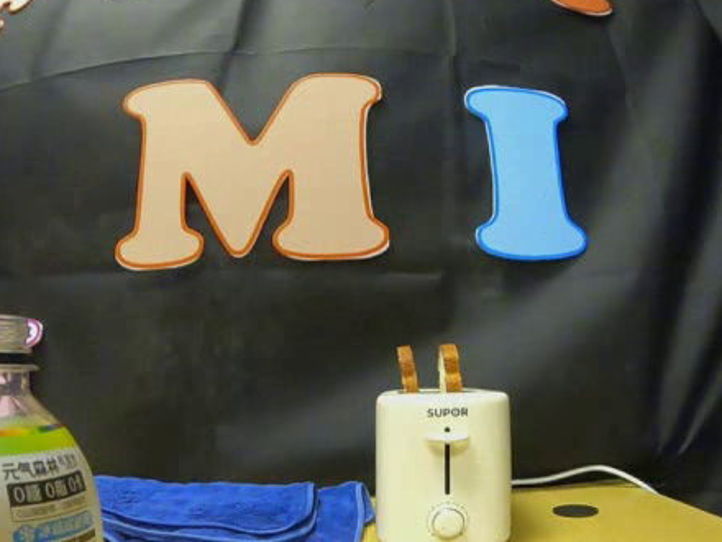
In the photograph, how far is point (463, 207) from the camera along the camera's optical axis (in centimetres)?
78.8

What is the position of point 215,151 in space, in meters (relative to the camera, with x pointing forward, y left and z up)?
(0.771, 0.219, 0.214)

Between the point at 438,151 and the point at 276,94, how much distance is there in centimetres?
27.3

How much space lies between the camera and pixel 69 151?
766 millimetres

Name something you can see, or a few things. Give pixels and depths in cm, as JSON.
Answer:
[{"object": "bottle", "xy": [12, 508], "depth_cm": 10.2}]

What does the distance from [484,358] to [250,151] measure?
1.620 ft

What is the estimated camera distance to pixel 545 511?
21.44 inches

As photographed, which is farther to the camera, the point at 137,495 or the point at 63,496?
the point at 137,495

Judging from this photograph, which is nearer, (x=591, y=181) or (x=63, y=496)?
(x=63, y=496)

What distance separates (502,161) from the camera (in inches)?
31.37

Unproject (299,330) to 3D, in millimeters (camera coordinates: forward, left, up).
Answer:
(737, 88, -95)

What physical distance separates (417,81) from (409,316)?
44.0 centimetres

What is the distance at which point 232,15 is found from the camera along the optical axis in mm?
856

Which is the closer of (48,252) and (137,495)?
(137,495)

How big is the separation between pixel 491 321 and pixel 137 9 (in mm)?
919

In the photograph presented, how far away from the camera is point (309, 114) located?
79.4 cm

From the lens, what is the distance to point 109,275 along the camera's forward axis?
2.394 feet

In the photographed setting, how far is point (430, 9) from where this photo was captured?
2.817 feet
